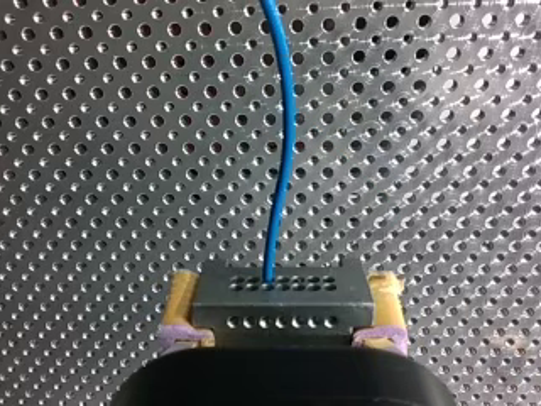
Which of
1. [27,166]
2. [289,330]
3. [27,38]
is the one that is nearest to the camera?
[289,330]

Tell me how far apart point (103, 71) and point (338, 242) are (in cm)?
20.9

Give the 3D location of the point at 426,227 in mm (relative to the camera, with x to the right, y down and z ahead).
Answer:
(117, 18, 379)

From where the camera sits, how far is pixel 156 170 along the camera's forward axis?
1.244 ft

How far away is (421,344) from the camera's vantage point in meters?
0.42

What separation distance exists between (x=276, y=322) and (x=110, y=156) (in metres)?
0.30

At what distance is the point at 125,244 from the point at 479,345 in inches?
11.88

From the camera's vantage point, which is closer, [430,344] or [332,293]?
[332,293]

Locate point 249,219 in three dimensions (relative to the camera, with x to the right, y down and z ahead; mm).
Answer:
(-16, 12, 394)

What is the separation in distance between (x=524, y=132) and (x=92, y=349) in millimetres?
391

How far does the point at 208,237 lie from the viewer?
0.40 metres

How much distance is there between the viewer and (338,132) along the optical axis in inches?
14.08

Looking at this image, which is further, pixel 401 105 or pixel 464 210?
pixel 464 210

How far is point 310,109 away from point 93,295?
0.786ft

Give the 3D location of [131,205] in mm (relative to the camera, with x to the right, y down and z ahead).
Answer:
(-107, 2, 393)

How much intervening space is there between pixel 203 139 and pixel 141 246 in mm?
105

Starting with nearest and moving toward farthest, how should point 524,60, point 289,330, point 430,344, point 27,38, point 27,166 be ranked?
point 289,330 < point 524,60 < point 27,38 < point 27,166 < point 430,344

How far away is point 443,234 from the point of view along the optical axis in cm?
38.3

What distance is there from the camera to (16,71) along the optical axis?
0.36 metres

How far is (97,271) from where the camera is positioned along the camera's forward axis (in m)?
0.42

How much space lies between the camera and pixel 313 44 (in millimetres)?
339

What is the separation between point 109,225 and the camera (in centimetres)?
40.1

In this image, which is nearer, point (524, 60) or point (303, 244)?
point (524, 60)
